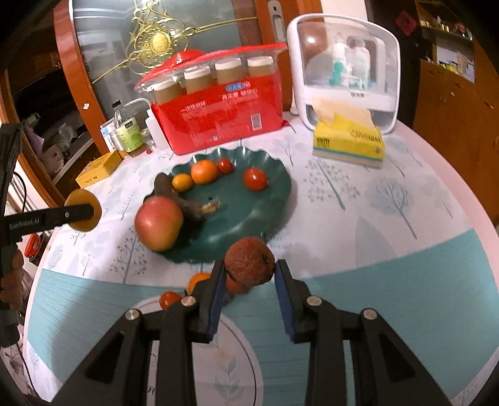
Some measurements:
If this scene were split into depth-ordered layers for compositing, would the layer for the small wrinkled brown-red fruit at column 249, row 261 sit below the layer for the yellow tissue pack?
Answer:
no
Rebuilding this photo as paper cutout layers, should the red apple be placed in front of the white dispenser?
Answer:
yes
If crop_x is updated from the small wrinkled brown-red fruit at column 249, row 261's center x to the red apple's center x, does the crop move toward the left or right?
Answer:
left
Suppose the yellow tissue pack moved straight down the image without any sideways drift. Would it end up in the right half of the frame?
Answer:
yes
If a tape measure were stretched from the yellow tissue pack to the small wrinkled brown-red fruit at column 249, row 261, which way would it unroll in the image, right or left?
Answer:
left
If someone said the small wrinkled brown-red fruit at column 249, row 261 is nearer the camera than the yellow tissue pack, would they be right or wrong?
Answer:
right
